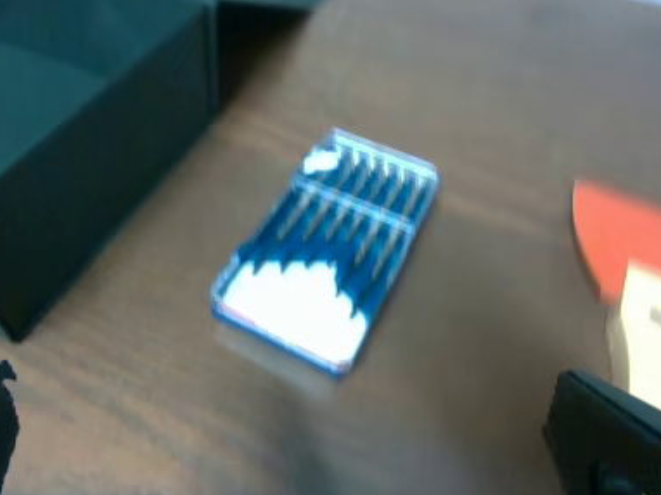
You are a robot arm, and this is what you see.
In the approach direction, what's the distance between the fingertips and the blue drill-bit case near <307, 277> in centimeters? Roughly is fine. Answer: 16 cm
